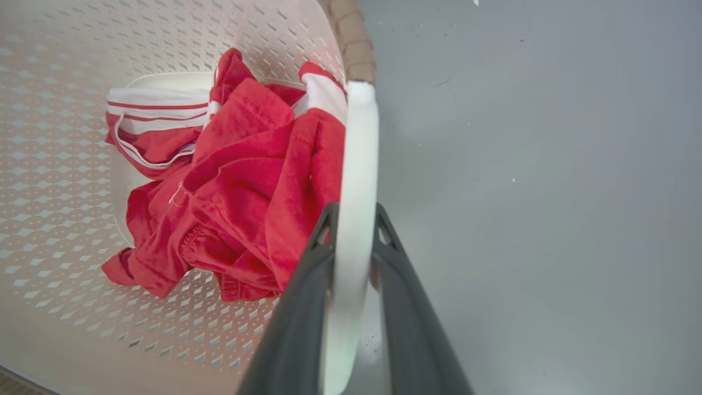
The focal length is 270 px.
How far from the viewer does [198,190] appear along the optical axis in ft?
0.550

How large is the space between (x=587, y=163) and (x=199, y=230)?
37.9 cm

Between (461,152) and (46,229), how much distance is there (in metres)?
0.407

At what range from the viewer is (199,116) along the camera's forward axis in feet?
0.799

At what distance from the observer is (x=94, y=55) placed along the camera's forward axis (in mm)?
223

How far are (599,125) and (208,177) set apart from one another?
0.379 metres

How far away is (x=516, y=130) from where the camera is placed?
0.292 m

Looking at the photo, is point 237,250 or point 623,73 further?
point 623,73

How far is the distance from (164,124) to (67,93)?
8.4cm

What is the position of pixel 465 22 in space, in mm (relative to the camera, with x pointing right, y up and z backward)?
(126, 186, -286)

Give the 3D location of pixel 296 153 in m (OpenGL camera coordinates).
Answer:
(-0.029, 0.023, -0.150)

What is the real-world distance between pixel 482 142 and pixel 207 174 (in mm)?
272

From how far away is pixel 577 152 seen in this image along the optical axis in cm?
28.5

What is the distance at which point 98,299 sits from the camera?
227 millimetres

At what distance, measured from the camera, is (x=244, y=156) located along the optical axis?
168mm

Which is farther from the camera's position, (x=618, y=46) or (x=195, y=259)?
(x=618, y=46)

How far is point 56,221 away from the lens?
0.770 ft

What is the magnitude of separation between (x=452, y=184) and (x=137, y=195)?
1.024 ft

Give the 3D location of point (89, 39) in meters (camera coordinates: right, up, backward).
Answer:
(-0.213, 0.128, -0.210)

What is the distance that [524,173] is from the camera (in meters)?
0.292
